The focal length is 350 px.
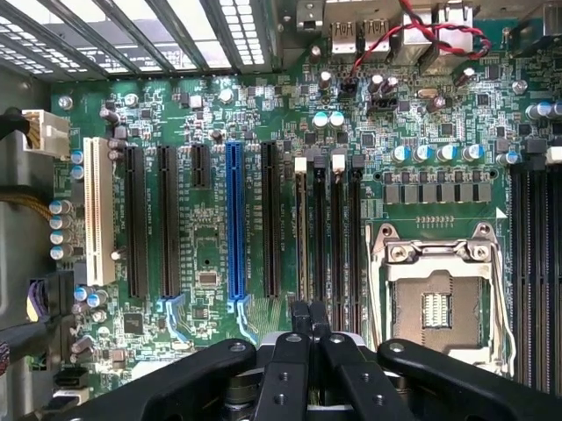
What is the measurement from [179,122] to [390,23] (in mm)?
131

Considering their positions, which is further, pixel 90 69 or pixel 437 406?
pixel 90 69

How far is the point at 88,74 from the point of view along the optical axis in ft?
0.660

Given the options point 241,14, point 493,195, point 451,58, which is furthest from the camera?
point 493,195

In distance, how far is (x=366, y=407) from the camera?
0.240ft

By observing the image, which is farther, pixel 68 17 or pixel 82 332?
pixel 82 332

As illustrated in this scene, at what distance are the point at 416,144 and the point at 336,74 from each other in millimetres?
62

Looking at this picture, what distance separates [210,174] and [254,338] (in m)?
0.099

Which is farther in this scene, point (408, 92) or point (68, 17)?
point (408, 92)

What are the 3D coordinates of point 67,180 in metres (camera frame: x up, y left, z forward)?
(0.021, 0.131, 0.211)

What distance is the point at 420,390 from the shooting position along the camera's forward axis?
9.7 cm

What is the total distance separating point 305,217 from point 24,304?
0.553 feet

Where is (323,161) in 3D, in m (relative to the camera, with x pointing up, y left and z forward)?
(0.028, -0.023, 0.186)

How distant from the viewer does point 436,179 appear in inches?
7.87

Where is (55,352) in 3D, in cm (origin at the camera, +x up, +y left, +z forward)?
(-7.9, 12.8, 19.5)

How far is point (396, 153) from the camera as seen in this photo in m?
0.194

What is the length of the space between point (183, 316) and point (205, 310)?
0.047ft

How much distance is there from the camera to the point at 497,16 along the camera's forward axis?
182 mm

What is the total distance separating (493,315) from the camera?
19.7cm

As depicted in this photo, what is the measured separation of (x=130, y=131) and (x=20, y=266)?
99mm

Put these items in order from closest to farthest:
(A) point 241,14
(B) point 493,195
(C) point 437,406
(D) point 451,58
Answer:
(C) point 437,406, (A) point 241,14, (D) point 451,58, (B) point 493,195

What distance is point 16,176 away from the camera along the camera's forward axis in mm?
196

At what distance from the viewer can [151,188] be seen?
0.685 feet
